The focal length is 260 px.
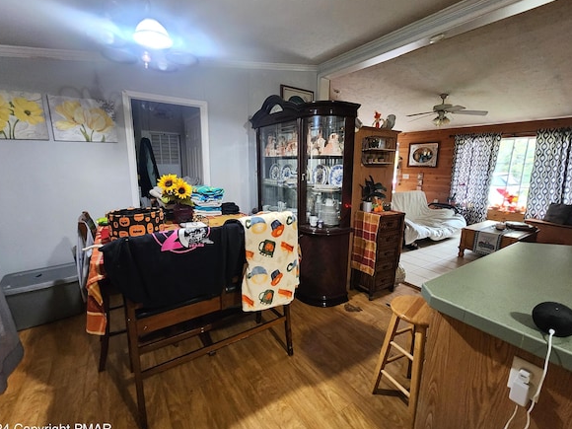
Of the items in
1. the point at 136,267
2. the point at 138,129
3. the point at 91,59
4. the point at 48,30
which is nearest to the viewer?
the point at 136,267

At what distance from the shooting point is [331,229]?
7.66 ft

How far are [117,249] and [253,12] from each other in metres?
1.67

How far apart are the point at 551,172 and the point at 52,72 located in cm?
728

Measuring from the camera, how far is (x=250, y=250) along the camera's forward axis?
1382 mm

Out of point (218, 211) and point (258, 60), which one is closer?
point (218, 211)

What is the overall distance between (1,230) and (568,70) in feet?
18.1

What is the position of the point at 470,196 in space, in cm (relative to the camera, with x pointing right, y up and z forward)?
(412, 39, 581)

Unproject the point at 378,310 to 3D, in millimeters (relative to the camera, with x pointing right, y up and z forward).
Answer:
(842, -875, 2382)

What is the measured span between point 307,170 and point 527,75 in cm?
281

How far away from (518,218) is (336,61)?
532cm

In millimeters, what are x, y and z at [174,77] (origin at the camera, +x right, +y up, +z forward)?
(-1037, 1267, 2398)

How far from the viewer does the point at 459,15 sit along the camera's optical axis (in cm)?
167

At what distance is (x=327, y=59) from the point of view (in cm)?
257

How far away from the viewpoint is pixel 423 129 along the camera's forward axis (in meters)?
6.40

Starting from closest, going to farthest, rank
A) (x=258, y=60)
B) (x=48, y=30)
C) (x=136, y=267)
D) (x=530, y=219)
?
(x=136, y=267) → (x=48, y=30) → (x=258, y=60) → (x=530, y=219)

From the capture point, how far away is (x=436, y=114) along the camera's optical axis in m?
4.86

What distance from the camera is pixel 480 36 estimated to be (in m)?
2.13

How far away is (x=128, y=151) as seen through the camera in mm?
2356

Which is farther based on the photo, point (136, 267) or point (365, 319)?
point (365, 319)

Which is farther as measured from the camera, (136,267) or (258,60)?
(258,60)

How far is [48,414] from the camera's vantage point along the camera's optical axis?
4.41 ft

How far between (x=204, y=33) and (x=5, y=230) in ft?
7.32
